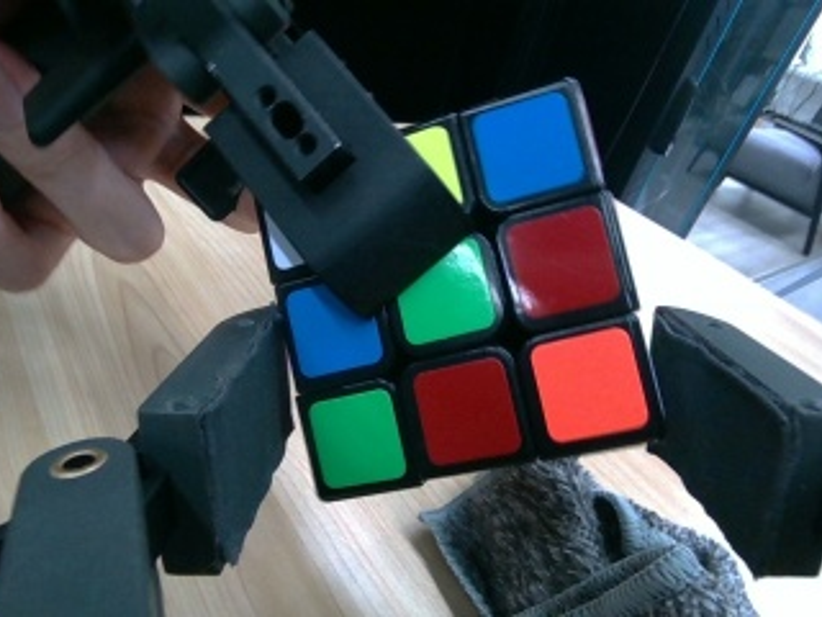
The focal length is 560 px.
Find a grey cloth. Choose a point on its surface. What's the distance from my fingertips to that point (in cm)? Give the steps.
Where the fingertips would meet: at (466, 340), depth ≈ 11.2 cm
Grey cloth: at (553, 546), depth ≈ 16.1 cm
Ahead = object depth - fingertip depth = 16.1 - 11.2 = 4.9 cm
Right of the fingertips ≈ 2.9 cm
Down from the fingertips ≈ 6.2 cm
Straight-line distance = √(ahead² + right² + down²) = √(4.9² + 2.9² + 6.2²) = 8.4 cm
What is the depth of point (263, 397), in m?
0.08
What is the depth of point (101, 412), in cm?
20.2
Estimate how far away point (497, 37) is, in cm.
135.8
